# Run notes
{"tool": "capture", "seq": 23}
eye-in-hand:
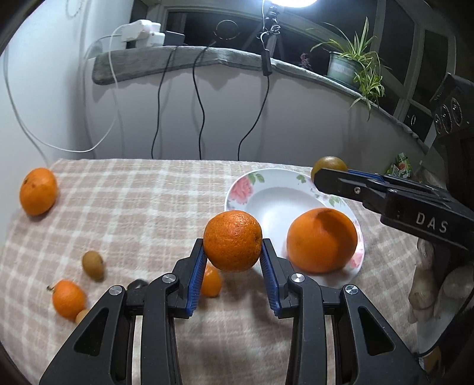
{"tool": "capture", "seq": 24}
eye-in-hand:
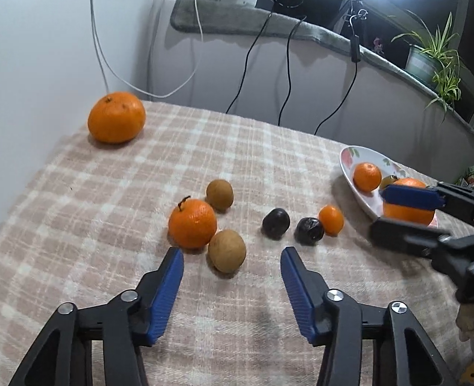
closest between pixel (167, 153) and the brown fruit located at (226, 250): the brown fruit located at (226, 250)
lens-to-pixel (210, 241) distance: 6.0 inches
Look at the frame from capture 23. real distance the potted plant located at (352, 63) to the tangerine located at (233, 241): 24.5 inches
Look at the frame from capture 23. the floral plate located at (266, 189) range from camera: 9.3 inches
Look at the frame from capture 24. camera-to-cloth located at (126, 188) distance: 7.6 inches
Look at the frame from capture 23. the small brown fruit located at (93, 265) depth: 4.7 inches
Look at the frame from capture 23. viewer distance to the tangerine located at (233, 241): 3.8 inches
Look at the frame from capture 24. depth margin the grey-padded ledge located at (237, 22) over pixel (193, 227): 8.7 inches
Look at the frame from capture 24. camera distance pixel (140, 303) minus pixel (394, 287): -3.8 inches
